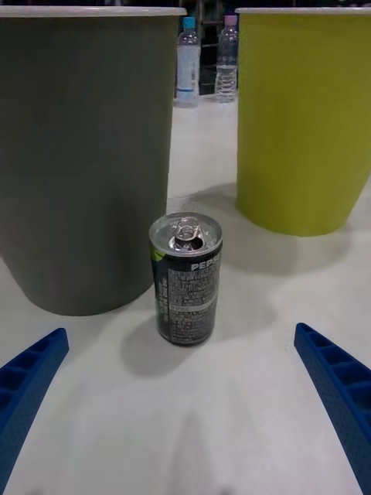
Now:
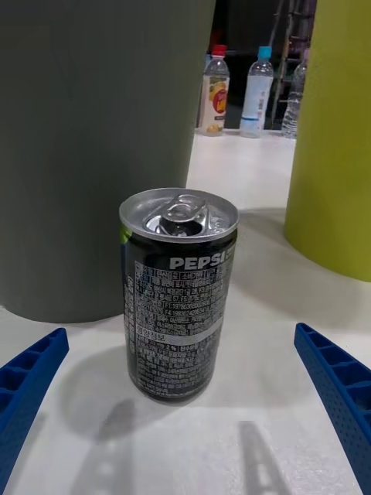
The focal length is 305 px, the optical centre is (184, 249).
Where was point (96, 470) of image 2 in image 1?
[163, 392]
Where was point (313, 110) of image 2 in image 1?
[248, 116]
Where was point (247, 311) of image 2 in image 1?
[225, 276]
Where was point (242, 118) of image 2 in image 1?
[178, 90]
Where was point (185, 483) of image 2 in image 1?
[216, 385]
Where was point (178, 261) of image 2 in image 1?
[196, 265]
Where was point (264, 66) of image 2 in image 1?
[191, 36]
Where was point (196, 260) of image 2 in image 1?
[205, 262]
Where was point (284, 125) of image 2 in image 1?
[216, 91]
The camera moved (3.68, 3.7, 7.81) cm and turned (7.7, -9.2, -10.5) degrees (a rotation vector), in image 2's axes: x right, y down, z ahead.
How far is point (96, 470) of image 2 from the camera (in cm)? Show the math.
In image 1: (163, 392)
Lens distortion: small
Corrected for the turn = (163, 392) rotated by (-7.7, 9.2, 10.5) degrees = (181, 442)
Disparity in x = 181 - 96 = 85 px
Pixels from centre = 181 - 184 = -3 px
Depth = (focal length × move right - pixels from centre × move ahead) / disparity = (305 × 3.68 - (-3) × 7.81) / 85 = (1122.4 - (-23.43)) / 85 = 1145.83 / 85 = 13.5 cm
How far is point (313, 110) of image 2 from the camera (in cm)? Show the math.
In image 1: (248, 116)
Lens distortion: small
Corrected for the turn = (248, 116) rotated by (-7.7, 9.2, 10.5) degrees = (317, 175)
Disparity in y = 175 - 110 = 65 px
Pixels from centre = 175 - 249 = -74 px
Depth = (focal length × move down - pixels from centre × move ahead) / disparity = (305 × 3.7 - (-74) × 7.81) / 65 = (1128.5 - (-577.94)) / 65 = 1706.44 / 65 = 26.3 cm
